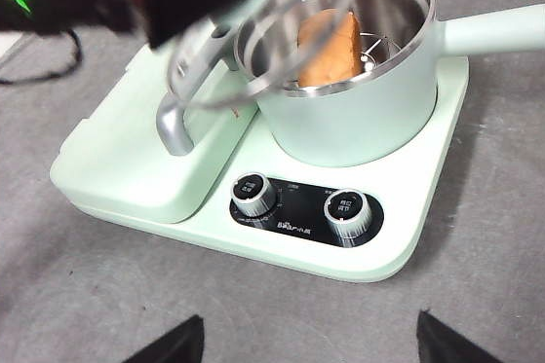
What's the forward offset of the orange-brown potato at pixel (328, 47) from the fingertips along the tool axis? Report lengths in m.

about 0.274 m

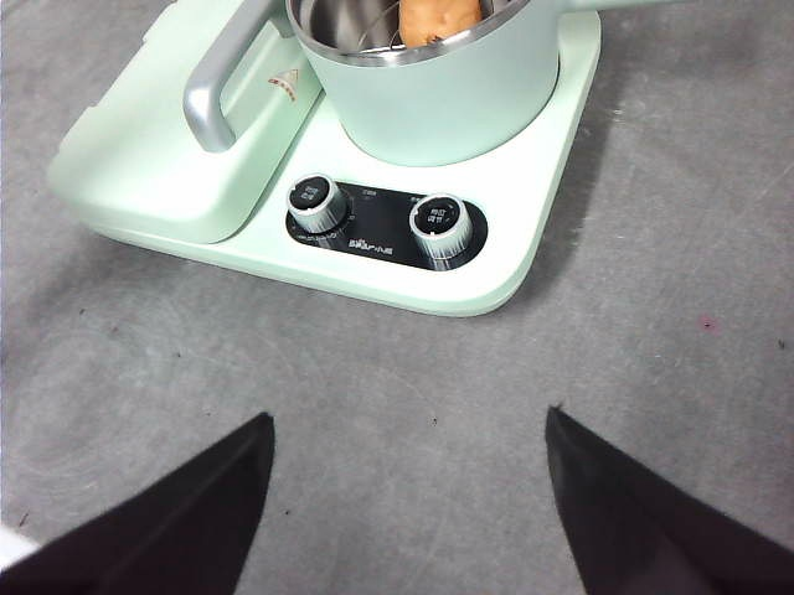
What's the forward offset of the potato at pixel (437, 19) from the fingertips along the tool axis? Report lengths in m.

about 0.259 m

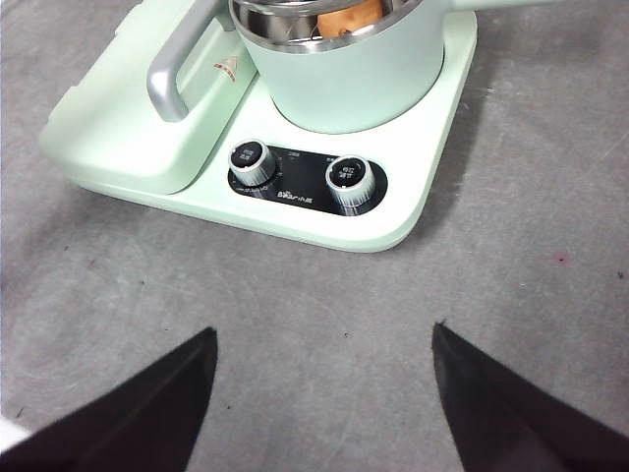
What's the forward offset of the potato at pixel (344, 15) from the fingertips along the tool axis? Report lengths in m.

about 0.209 m

